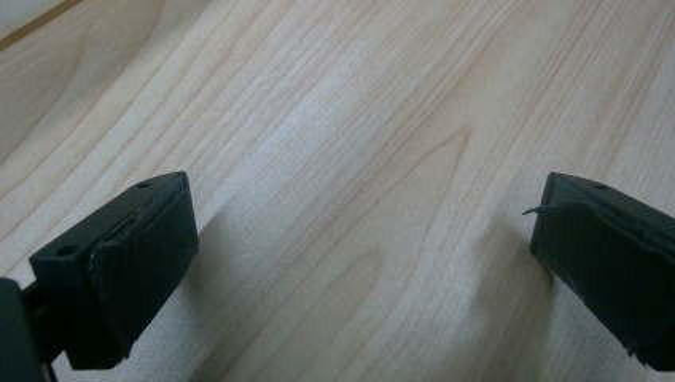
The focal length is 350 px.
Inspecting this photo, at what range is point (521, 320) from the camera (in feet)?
0.290

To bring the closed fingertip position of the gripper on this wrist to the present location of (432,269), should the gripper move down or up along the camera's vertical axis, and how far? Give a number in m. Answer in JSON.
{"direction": "down", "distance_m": 0.019}

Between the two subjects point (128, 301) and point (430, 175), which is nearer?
point (128, 301)

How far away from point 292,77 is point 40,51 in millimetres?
91

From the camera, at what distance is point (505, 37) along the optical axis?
12.6 cm

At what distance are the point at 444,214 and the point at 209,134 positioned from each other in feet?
0.250

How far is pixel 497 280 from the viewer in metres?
0.092

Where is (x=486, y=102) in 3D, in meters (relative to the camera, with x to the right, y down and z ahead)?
(0.049, -0.030, 0.115)

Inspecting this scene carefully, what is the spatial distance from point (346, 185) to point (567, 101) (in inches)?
3.18

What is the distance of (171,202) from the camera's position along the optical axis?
2.96 inches

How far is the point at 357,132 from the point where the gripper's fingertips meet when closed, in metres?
0.021

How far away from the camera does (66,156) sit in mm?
106

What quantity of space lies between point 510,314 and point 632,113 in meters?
0.082

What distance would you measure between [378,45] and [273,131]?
50mm

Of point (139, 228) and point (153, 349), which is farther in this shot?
point (153, 349)

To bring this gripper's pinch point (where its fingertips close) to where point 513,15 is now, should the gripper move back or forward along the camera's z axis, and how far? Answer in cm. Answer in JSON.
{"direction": "forward", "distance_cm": 1.9}

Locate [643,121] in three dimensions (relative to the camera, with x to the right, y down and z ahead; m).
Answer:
(0.100, -0.023, 0.112)

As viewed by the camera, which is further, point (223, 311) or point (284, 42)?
point (284, 42)

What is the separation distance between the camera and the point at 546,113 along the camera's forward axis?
11.3cm

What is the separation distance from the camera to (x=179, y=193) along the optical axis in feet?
0.259

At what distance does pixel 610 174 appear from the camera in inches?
4.12

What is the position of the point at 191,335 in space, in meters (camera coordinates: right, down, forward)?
(-0.037, 0.036, 0.087)

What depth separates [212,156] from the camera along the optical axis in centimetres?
10.6

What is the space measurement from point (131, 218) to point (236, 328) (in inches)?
1.56

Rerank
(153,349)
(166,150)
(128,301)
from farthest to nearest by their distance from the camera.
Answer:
(166,150) > (153,349) > (128,301)

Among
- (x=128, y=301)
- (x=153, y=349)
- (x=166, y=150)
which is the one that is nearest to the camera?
(x=128, y=301)

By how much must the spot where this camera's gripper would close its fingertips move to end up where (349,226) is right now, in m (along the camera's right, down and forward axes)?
(-0.007, 0.008, -0.014)
